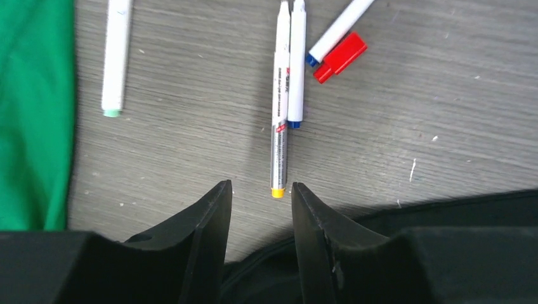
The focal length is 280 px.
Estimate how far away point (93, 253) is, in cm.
3.4
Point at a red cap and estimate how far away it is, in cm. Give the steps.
Position in the image: (352, 47)
Endpoints: (331, 51), (346, 66)
Size in the image = sqrt((346 - 331)^2 + (66 - 51)^2) = 21 px
Physical size: about 1.3 cm
Distance = focal length * physical size / size in the image = 280 * 1.3 / 21 = 17.3 cm
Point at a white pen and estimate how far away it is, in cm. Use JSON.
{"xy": [297, 47], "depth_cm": 16.7}
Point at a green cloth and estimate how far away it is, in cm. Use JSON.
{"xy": [38, 95], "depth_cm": 20.1}
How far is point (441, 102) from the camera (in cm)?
16.8
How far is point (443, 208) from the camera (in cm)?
18.2
